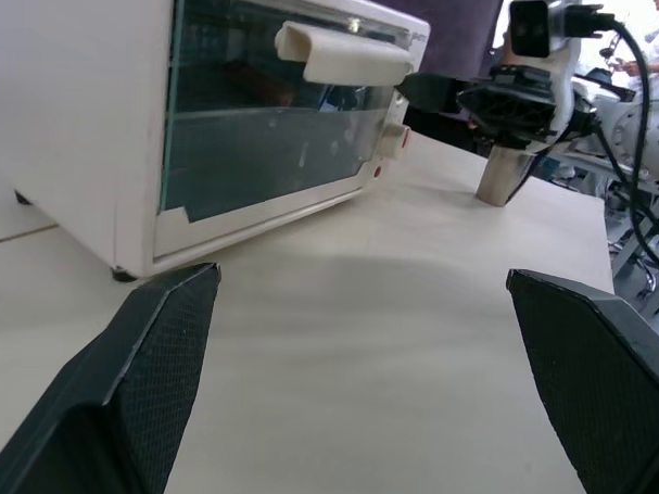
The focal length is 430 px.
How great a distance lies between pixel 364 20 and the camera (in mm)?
297

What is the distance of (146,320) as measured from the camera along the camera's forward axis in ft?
0.225

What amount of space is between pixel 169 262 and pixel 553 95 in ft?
0.927

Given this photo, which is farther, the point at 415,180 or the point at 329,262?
the point at 415,180

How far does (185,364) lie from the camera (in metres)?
0.079

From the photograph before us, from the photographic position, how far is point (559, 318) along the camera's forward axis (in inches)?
3.18

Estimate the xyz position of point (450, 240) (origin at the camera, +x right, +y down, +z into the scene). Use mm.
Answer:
(126, -7, 445)

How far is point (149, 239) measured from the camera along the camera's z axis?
0.741 ft

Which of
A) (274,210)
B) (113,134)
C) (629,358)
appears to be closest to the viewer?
(629,358)

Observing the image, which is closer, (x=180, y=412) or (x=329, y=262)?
(x=180, y=412)

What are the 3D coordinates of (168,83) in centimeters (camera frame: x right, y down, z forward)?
(-7.2, -7.3, 19.2)

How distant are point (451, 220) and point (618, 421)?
17.21 inches

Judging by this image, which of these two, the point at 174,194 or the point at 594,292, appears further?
the point at 174,194

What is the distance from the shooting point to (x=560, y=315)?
81mm

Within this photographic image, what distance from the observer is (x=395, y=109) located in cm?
41.7

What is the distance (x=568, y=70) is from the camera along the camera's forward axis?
314 mm

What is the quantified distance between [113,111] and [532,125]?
264mm

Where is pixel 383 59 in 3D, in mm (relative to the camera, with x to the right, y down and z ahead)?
(38, -131, 298)

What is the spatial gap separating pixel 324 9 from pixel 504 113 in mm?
144

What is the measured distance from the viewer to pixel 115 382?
0.059m

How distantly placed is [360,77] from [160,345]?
259mm

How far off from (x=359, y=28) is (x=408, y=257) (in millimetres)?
196

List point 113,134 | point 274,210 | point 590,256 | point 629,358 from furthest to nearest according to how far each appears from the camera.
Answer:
point 590,256, point 274,210, point 113,134, point 629,358
